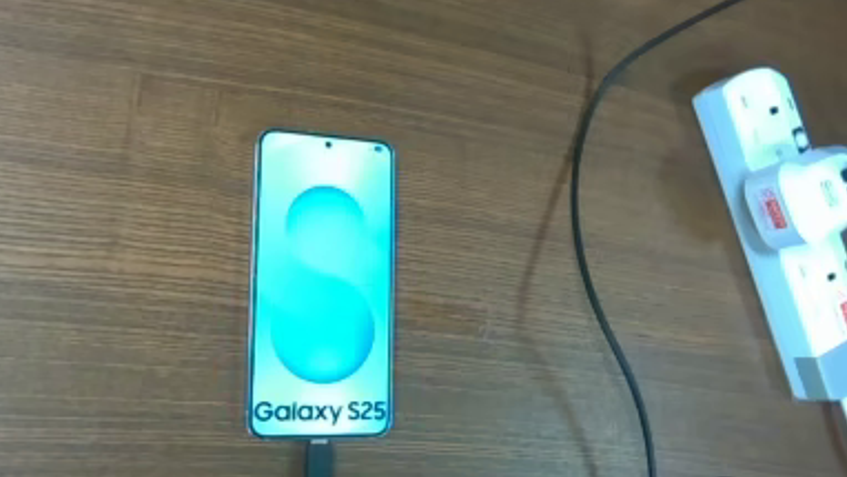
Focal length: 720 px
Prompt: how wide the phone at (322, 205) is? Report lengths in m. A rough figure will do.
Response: Probably around 0.07 metres.

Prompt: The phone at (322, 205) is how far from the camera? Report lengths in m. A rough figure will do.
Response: 0.35 metres.

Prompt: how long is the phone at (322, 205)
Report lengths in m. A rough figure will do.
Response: That's around 0.14 metres.

